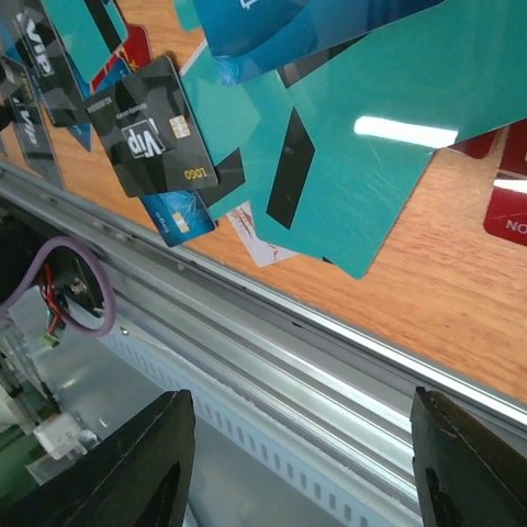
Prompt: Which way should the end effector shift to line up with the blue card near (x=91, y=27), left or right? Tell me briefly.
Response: I'm going with left.

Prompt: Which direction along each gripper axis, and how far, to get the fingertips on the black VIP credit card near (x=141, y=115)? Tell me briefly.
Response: Move 2.9 inches left, 1.8 inches up and 5.3 inches forward.

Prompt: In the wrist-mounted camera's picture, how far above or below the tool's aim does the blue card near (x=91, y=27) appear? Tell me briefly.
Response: Offset is 3.2 inches up.

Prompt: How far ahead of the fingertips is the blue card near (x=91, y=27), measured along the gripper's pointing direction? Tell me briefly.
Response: 5.6 inches ahead.

